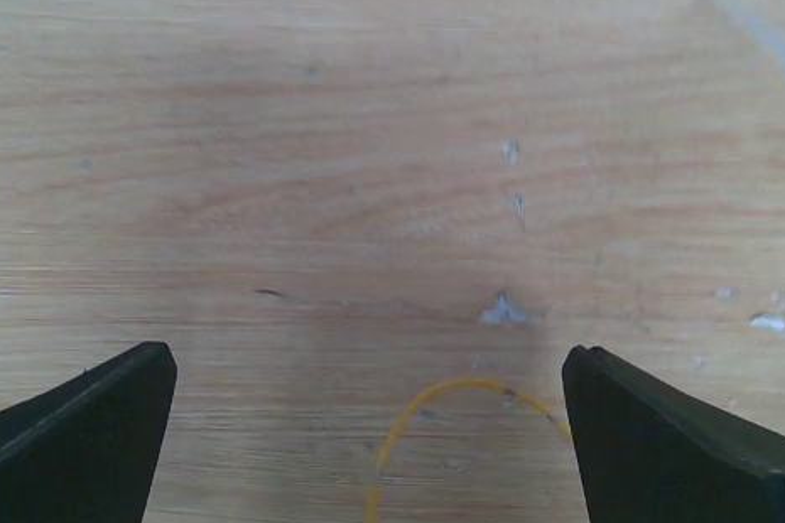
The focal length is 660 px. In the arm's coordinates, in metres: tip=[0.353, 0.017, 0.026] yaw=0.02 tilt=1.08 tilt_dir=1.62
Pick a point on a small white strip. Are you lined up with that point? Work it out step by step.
Small white strip: pixel (770, 37)
Spot straight below the gripper: (343, 374)
Error right in the picture: about 0.116 m
Error up in the picture: about 0.090 m
Picture right, in the arm's axes = (cos(yaw), sin(yaw)) = (cos(0.02), sin(0.02)) = (1.000, 0.020)
Picture up, in the arm's axes = (-sin(yaw), cos(yaw)) = (-0.020, 1.000)
Move = error right * picture right + error up * picture up = 0.116 * (1.000, 0.020) + 0.090 * (-0.020, 1.000) = (0.114, 0.092) m
Target = tip + move = (0.353, 0.017) + (0.114, 0.092) = (0.467, 0.109) m
Distance to move = sqrt(0.114^2 + 0.092^2) = 0.146 m
Lined up (within 0.02 m)? 0.146 >= 0.02, so no
